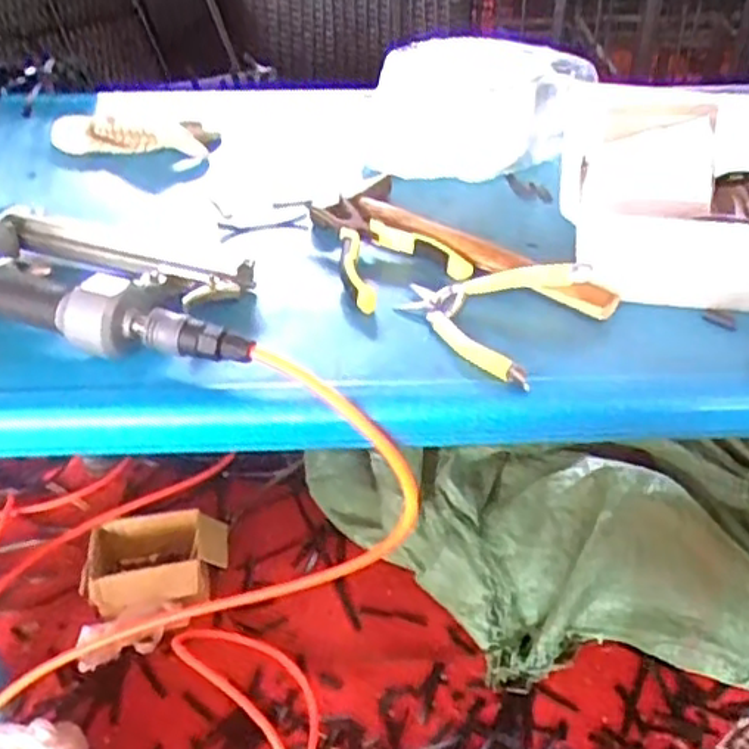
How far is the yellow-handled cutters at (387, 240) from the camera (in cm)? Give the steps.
Edge pixels: (353, 303), (469, 261)
Physical span across the view ≈ 10.3 cm
Apparent span = √((469 − 353)² + (303 − 261)²) = 123 px
Focal length ≈ 820 px
Distance = focal length × physical span / apparent span = 820 × 10.3 / 123 = 68.7 cm
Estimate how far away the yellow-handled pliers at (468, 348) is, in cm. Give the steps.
Edge pixels: (395, 307), (529, 387)
Physical span across the view ≈ 11.4 cm
Apparent span = √((529 − 395)² + (387 − 307)²) = 156 px
Distance = focal length × physical span / apparent span = 820 × 11.4 / 156 = 59.9 cm
